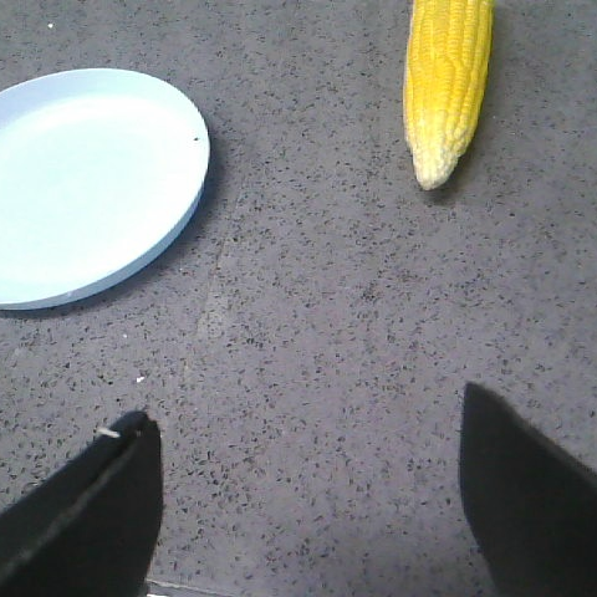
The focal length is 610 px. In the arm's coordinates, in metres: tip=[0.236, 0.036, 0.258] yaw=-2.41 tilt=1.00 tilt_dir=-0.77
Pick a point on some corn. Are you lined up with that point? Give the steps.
Corn: pixel (445, 77)
Where the gripper would land if it went straight down: below the picture
Gap right in the picture ≈ 0.066 m
Gap up in the picture ≈ 0.252 m
Picture right, in the arm's axes = (cos(yaw), sin(yaw)) = (cos(-2.41), sin(-2.41)) = (-0.744, -0.668)
Picture up, in the arm's axes = (-sin(yaw), cos(yaw)) = (0.668, -0.744)
Move = gap right · picture right + gap up · picture up = 0.066 · (-0.744, -0.668) + 0.252 · (0.668, -0.744) = (0.119, -0.232) m
New position = tip + move = (0.236, 0.036) + (0.119, -0.232) = (0.355, -0.196) m
Distance to move = √(0.119² + (-0.232)²) = 0.261 m
Lined up (within 0.02 m)? 0.261 ≥ 0.02, so no
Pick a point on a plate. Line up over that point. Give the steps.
Plate: pixel (59, 183)
Where the gripper would land if it went straight down: below the picture
Gap right in the picture ≈ -0.170 m
Gap up in the picture ≈ 0.234 m
Picture right, in the arm's axes = (cos(yaw), sin(yaw)) = (cos(-2.41), sin(-2.41)) = (-0.744, -0.668)
Picture up, in the arm's axes = (-sin(yaw), cos(yaw)) = (0.668, -0.744)
Move = gap right · picture right + gap up · picture up = -0.170 · (-0.744, -0.668) + 0.234 · (0.668, -0.744) = (0.283, -0.061) m
New position = tip + move = (0.236, 0.036) + (0.283, -0.061) = (0.519, -0.025) m
Distance to move = √(0.283² + (-0.061)²) = 0.289 m
Lined up before the move (within 0.02 m)? 0.289 ≥ 0.02, so no
